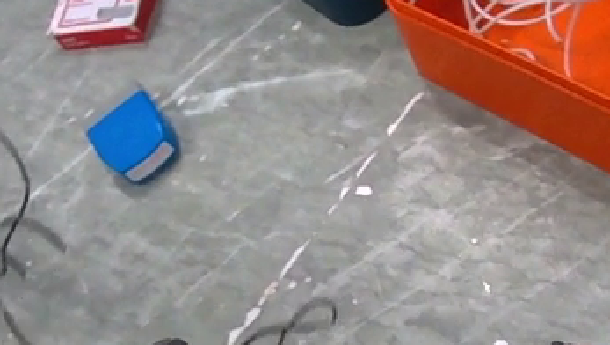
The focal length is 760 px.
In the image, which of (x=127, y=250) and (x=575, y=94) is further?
(x=127, y=250)

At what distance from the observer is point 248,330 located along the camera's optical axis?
38.0 centimetres

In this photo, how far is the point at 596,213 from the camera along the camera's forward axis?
1.099 ft

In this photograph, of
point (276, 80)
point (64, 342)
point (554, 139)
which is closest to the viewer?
point (554, 139)

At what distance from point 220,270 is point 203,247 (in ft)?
0.063

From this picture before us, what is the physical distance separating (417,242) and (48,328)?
0.703ft

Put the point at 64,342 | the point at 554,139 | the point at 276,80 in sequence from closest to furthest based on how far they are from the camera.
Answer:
1. the point at 554,139
2. the point at 64,342
3. the point at 276,80

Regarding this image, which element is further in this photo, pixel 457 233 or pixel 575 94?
pixel 457 233

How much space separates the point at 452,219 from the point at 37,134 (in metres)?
0.290

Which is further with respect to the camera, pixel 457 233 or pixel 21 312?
pixel 21 312

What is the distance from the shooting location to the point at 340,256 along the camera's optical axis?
38.0cm

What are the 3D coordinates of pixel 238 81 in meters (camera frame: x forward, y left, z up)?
(0.470, 0.038, 0.052)

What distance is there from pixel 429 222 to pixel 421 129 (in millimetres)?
55

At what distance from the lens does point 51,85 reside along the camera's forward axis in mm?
538

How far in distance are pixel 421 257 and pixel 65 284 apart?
209 mm

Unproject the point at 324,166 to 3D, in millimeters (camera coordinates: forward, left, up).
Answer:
(412, -11, 3)

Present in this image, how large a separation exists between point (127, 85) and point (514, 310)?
29.3cm

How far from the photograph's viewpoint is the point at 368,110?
0.419 meters

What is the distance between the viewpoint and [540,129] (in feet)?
1.184

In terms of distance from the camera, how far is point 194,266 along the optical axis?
16.30 inches

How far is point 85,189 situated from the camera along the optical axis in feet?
1.566

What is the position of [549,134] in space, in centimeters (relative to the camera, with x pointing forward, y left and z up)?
(35.9, -11.7, 1.8)

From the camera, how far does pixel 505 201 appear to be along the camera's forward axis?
0.358 meters
